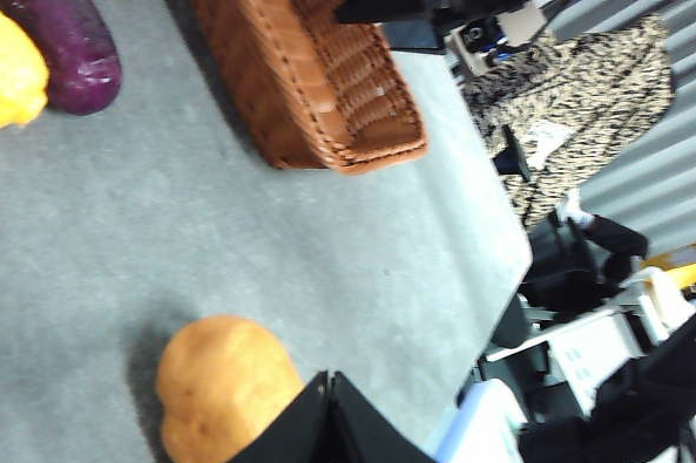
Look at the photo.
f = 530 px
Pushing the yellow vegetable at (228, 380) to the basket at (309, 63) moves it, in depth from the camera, farther
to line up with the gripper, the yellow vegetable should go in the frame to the right.
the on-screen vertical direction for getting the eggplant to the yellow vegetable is down
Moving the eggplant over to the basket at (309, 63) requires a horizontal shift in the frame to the right.
